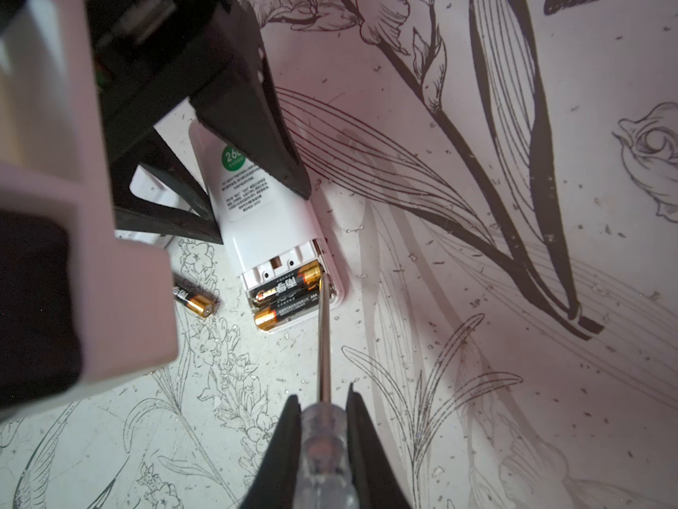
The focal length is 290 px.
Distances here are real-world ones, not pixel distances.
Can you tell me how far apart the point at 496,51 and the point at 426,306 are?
12.6 cm

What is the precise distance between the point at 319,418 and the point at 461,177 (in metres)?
0.124

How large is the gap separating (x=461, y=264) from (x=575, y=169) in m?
0.064

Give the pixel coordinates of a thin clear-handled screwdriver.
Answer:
(323, 335)

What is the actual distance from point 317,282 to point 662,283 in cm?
14.9

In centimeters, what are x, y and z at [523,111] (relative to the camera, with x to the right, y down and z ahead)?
(8.9, -6.5, 14.4)

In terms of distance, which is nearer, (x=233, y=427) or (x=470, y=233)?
(x=470, y=233)

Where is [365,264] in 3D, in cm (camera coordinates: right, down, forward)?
(1.4, 0.5, 15.7)

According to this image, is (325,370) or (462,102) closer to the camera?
(325,370)

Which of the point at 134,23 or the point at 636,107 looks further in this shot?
the point at 636,107

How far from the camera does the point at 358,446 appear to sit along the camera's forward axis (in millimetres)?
66

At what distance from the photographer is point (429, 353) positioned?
0.488 feet

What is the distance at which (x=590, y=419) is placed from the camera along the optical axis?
0.440ft

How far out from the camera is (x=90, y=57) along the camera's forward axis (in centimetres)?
6.0

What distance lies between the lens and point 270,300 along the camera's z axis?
15.3 cm

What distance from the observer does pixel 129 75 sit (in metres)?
0.077

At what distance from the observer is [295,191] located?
0.145 m

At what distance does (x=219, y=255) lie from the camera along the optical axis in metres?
0.177
